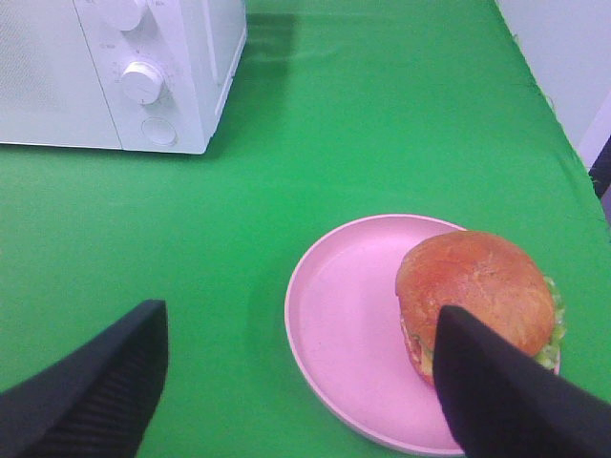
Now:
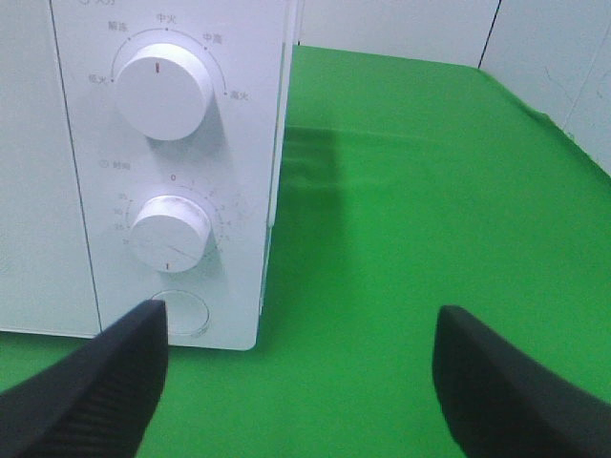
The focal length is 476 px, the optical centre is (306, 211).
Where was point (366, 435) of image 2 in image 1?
[264, 194]
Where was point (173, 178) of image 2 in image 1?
[138, 52]
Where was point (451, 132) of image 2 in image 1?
[401, 7]
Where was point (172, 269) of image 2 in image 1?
[145, 102]
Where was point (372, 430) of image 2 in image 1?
[268, 193]
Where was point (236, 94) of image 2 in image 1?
[158, 3]
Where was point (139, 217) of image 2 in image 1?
[123, 73]
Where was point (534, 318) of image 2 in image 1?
[396, 139]
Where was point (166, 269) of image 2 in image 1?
[142, 102]
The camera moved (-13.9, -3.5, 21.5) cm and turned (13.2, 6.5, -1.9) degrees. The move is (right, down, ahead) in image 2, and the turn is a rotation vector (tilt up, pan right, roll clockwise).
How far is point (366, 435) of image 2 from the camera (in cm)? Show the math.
In image 1: (264, 194)
Lens distortion: small
Without the rotation = (264, 194) rotated by (-13.2, -6.5, 1.9) degrees = (206, 303)
Disparity in x = 206 - 366 = -160 px
Pixels from centre = 206 - 306 = -100 px
Depth = (focal length × move right - pixels from centre × move ahead) / disparity = (476 × (-13.9) - (-100) × 21.5) / (-160) = (-6616.4 - (-2150)) / (-160) = -4466.4 / (-160) = 27.9 cm
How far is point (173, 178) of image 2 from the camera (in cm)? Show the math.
In image 1: (138, 52)
Lens distortion: small
Without the rotation = (138, 52) rotated by (-13.2, -6.5, 1.9) degrees = (88, 156)
Disparity in x = 88 - 173 = -85 px
Pixels from centre = 88 - 306 = -218 px
Depth = (focal length × move right - pixels from centre × move ahead) / disparity = (476 × (-13.9) - (-218) × 21.5) / (-85) = (-6616.4 - (-4687)) / (-85) = -1929.4 / (-85) = 22.7 cm
